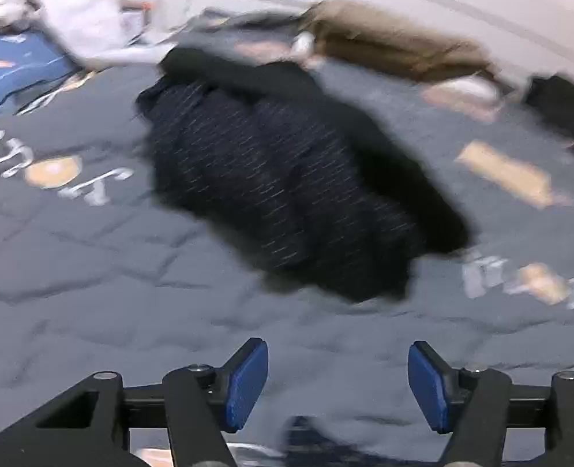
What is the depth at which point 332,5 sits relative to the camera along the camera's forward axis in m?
1.19

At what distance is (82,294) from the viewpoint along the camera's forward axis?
28.4 cm

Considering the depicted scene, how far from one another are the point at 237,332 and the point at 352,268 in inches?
3.92

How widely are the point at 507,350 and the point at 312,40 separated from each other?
1.15 metres

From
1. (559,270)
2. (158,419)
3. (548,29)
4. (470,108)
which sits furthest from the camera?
(548,29)

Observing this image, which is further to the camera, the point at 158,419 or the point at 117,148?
the point at 117,148

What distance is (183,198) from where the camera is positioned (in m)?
0.39

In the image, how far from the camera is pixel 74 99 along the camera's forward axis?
57.6 centimetres

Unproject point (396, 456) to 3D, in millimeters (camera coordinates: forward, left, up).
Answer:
(229, -63, -134)

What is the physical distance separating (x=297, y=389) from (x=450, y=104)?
107.5cm

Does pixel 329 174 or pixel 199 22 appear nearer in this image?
pixel 329 174

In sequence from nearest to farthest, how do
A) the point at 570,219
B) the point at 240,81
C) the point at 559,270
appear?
the point at 240,81 → the point at 559,270 → the point at 570,219

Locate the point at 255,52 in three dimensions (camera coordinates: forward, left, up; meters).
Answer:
(1.096, 0.095, 0.486)

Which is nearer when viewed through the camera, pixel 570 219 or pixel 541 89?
pixel 570 219

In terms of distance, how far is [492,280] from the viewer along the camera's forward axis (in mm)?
405

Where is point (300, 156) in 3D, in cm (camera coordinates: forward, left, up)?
(31.9, -1.0, 5.7)

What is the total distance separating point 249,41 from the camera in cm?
121.4

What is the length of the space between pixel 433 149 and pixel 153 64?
0.58 meters

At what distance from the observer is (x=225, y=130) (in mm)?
353

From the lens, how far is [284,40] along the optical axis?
128.5cm

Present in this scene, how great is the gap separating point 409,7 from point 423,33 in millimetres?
270

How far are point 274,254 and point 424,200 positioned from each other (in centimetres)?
15.2

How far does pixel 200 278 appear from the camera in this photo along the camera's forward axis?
0.33 m
